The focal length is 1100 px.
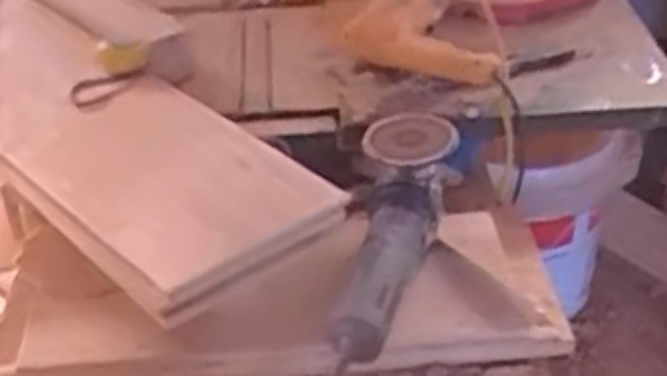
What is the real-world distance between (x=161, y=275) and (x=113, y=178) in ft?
0.562

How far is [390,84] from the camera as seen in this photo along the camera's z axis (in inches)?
54.03

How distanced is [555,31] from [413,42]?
0.277m

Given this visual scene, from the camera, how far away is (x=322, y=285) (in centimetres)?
102.8

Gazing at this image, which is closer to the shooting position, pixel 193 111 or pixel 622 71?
pixel 193 111

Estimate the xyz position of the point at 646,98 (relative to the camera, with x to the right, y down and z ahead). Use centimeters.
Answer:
(39.0, -11.2, 134.3)

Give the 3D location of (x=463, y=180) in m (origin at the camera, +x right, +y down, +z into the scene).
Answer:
(0.164, -0.010, 1.377)

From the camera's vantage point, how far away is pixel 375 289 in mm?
1007

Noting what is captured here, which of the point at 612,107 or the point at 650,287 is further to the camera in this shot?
the point at 650,287

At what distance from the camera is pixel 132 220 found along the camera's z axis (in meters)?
1.007

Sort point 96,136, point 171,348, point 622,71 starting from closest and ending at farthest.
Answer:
point 171,348 → point 96,136 → point 622,71

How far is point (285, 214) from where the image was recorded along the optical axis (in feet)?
3.471

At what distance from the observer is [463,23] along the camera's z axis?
4.683 ft

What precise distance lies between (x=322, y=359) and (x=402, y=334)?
95 millimetres

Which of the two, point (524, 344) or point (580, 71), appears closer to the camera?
point (524, 344)

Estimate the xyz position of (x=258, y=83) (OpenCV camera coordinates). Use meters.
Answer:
(-0.096, -0.136, 1.419)

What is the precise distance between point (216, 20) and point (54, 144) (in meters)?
0.432

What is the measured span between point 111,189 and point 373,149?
276 mm

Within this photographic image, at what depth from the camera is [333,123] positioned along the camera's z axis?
130.8 centimetres

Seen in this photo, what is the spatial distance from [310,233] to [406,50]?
426mm

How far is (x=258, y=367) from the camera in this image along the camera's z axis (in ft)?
3.193

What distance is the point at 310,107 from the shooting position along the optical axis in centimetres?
133.8

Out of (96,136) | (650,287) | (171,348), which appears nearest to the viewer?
(171,348)
